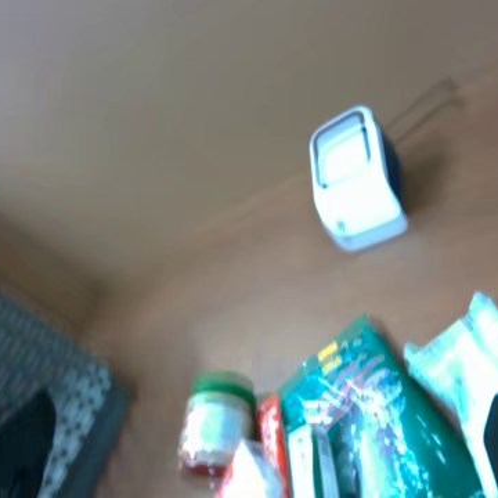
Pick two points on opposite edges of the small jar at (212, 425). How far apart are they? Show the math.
Real span: about 6.6 cm
Opposite edges: (184, 419), (250, 434)
Span in the image = sqrt((250 - 184)^2 + (434 - 419)^2) = 68 px
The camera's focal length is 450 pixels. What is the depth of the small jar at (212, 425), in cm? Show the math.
Distance = focal length * real span / span in the image = 450 * 6.6 / 68 = 43.7 cm
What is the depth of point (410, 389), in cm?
34.8
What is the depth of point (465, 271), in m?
0.400
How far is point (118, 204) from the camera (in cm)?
86.9
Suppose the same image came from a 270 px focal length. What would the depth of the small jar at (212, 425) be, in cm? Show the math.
Distance = focal length * real span / span in the image = 270 * 6.6 / 68 = 26.2 cm
